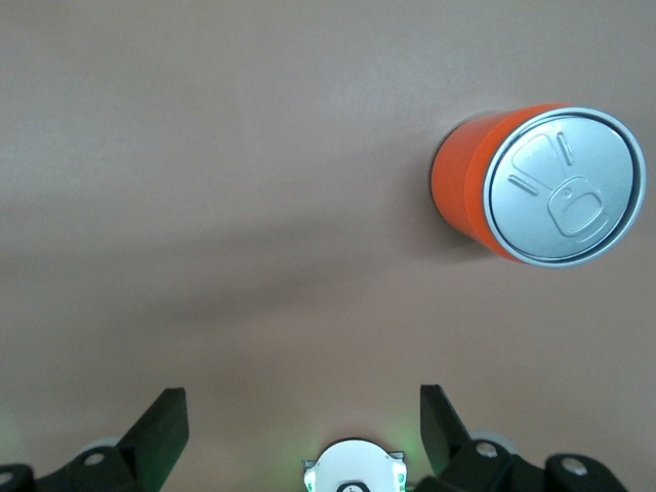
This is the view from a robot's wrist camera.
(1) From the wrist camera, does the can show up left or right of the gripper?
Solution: right
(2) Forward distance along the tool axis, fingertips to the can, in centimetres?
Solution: 24.7 cm
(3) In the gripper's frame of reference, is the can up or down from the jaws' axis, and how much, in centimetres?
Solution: up: 9.6 cm
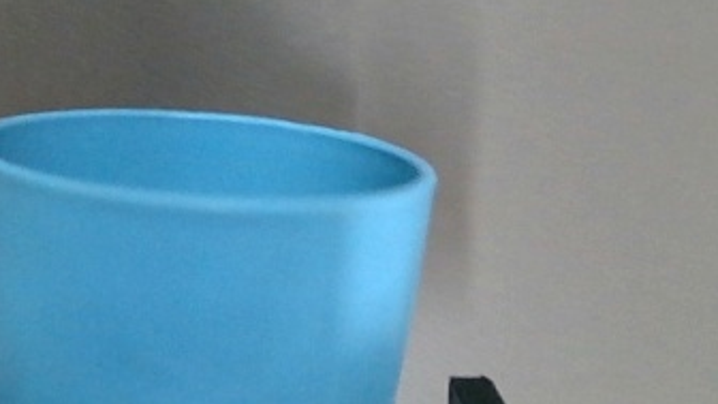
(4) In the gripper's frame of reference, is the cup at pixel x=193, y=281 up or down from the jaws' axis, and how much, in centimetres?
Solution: up: 3.8 cm
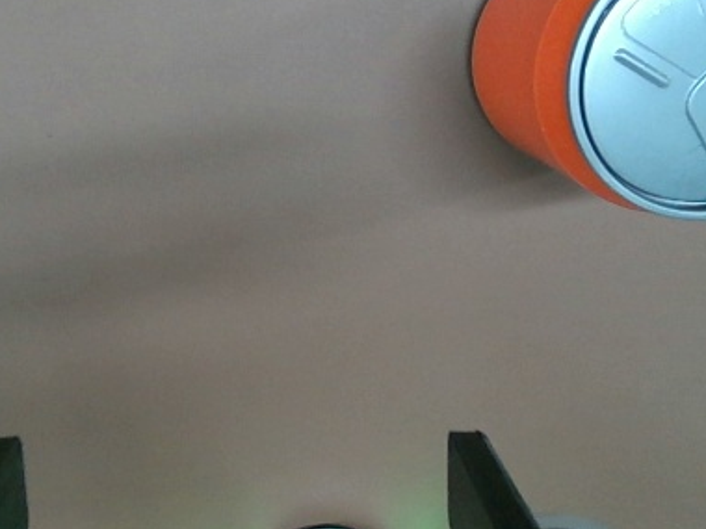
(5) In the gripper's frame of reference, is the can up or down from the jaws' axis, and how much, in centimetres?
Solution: up: 10.0 cm
